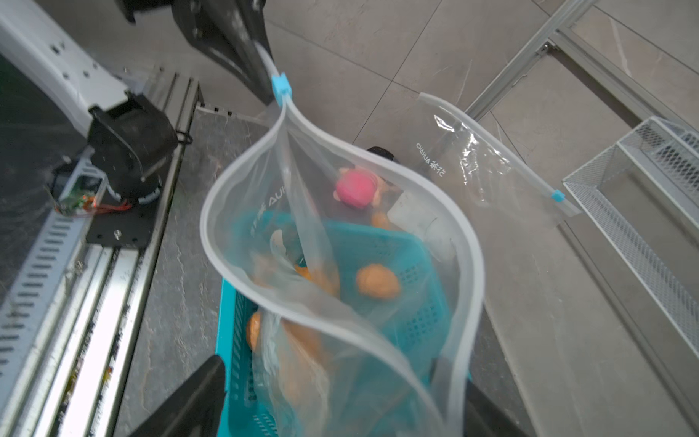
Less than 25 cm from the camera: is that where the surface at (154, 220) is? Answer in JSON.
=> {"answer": false}
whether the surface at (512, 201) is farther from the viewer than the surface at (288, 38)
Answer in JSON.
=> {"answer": false}
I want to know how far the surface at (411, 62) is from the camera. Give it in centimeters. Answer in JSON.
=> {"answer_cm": 64.1}
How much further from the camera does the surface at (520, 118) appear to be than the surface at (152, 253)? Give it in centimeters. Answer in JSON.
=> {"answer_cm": 32.5}
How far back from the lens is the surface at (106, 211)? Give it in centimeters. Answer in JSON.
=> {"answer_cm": 34.7}
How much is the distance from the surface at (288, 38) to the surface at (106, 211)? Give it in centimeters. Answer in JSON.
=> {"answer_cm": 46.2}
